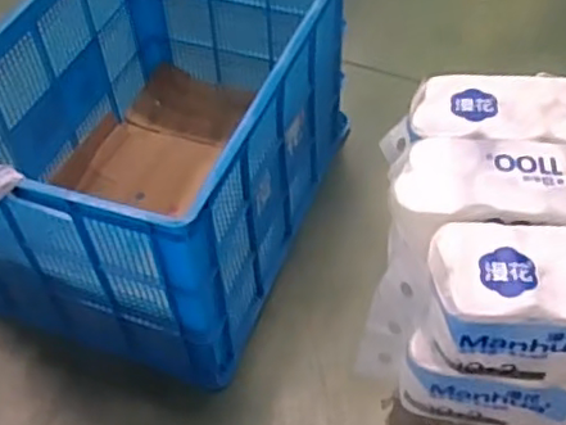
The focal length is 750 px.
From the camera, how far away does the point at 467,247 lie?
729 mm

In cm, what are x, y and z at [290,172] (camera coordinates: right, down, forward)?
(1.6, -8.3, 156.1)

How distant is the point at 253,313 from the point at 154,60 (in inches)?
29.46

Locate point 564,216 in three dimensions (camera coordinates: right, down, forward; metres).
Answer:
(0.278, 0.004, 0.742)

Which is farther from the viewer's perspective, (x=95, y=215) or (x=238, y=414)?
(x=238, y=414)

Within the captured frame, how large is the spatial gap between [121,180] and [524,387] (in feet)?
3.987

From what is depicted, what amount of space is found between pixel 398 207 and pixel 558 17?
1.609 m

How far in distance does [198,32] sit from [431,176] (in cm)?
119.1

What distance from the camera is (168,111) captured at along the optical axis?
189.6cm

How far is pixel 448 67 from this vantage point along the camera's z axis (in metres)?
2.170

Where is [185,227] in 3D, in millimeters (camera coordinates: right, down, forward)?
(-143, 22, 1102)

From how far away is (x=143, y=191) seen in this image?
176.2cm

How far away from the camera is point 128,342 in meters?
1.413

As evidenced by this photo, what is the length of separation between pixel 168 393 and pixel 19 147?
1.889ft

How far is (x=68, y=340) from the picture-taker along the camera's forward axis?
150.2cm

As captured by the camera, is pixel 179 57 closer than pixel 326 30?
No

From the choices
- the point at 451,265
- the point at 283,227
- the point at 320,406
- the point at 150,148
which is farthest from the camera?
the point at 150,148

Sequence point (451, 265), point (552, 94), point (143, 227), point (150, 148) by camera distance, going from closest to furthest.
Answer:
point (451, 265) → point (552, 94) → point (143, 227) → point (150, 148)

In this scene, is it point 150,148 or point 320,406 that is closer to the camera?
point 320,406

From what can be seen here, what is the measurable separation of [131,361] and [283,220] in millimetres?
418

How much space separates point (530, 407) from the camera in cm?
80.0

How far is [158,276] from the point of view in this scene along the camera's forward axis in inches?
47.70

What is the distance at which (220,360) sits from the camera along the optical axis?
4.574 feet
